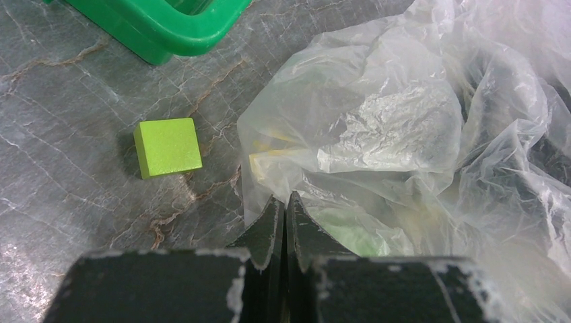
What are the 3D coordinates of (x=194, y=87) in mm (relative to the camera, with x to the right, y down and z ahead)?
(-55, -44, 169)

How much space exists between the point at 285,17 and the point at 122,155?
0.484 ft

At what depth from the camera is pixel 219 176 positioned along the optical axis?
6.72 inches

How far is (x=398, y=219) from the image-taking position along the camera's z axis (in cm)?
18.6

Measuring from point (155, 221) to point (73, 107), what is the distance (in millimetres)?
66

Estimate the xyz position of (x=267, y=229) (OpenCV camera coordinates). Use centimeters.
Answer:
(-0.7, 2.2, 9.5)

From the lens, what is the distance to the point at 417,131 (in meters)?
0.189

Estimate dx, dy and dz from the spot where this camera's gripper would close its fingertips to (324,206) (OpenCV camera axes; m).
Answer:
(0.021, 0.007, 0.015)

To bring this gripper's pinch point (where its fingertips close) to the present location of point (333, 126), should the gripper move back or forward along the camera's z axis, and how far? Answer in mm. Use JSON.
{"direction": "forward", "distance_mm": 22}

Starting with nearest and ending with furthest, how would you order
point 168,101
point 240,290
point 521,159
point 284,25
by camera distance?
point 240,290 → point 168,101 → point 521,159 → point 284,25

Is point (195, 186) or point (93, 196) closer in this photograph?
point (93, 196)

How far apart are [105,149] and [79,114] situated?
0.063 ft

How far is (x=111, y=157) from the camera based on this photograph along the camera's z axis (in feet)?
0.462

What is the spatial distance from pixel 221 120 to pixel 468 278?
0.528ft

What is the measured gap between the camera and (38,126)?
0.416ft

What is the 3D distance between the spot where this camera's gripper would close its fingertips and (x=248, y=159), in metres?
0.035

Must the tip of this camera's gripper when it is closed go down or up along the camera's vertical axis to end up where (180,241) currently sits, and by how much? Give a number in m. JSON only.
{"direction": "down", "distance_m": 0.023}

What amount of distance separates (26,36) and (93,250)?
0.100 m

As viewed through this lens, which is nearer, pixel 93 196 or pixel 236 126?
pixel 93 196

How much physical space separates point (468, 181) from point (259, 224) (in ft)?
0.566

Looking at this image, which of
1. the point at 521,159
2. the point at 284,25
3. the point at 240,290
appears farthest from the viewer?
the point at 284,25

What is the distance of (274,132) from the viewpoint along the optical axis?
169 millimetres

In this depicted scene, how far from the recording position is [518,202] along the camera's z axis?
7.10 inches

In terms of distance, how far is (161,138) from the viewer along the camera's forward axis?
0.132 meters

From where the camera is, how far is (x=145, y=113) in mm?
152

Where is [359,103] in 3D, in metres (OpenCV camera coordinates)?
(0.042, -0.036, 0.179)

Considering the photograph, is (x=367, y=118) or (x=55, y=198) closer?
(x=55, y=198)
